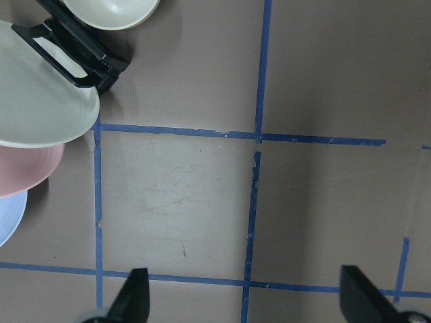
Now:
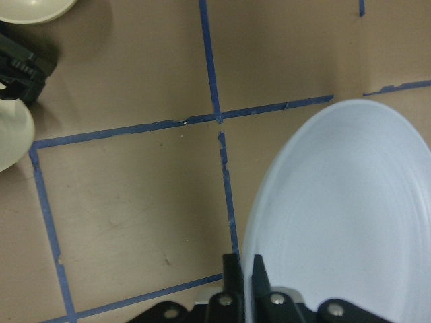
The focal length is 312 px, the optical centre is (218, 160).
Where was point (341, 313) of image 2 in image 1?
on the gripper
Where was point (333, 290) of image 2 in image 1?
hidden
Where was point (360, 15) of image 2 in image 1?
out of view
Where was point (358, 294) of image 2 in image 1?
hidden
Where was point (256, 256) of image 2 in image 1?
on the gripper
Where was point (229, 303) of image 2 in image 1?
on the gripper
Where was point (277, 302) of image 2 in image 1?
on the gripper
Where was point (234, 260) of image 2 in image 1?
on the gripper
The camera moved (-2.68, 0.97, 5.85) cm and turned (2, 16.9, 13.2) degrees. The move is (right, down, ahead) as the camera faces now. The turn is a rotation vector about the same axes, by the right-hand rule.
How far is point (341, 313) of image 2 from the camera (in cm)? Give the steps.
Same point in image 1: it moves with the camera, so can't triangulate
Depth by eye ≈ 10.2 cm
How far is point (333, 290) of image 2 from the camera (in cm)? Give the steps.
Same point in image 1: hidden, so can't triangulate
Depth by eye ≈ 20.6 cm
